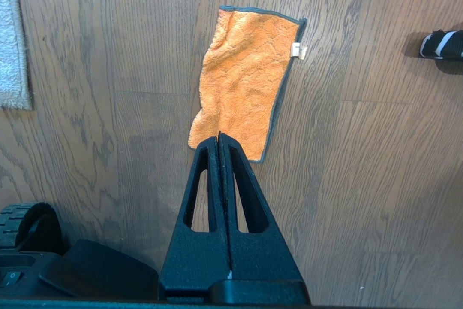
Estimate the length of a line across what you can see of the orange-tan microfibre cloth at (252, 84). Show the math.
Physical span ≈ 13.9 cm
Opposite edges: (202, 70), (283, 93)
Span in pixels = √((283 - 202)² + (93 - 70)²) = 84 px
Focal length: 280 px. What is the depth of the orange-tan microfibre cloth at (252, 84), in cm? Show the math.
Depth = focal length · physical span / span in pixels = 280 · 13.9 / 84 = 46.3 cm
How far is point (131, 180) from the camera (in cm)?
52.4
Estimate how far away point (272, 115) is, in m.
0.47
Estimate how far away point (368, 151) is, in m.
0.49
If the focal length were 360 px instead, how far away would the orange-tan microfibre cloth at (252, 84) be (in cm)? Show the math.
Depth = focal length · physical span / span in pixels = 360 · 13.9 / 84 = 59.6 cm
